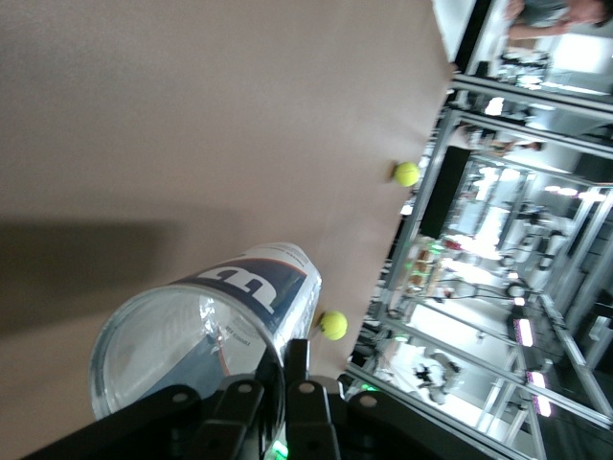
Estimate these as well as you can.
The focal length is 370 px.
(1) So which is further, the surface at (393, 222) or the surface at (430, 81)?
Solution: the surface at (393, 222)
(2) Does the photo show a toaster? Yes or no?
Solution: no
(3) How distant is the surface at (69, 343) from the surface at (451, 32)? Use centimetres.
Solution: about 118.8 centimeters
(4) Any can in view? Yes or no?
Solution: yes
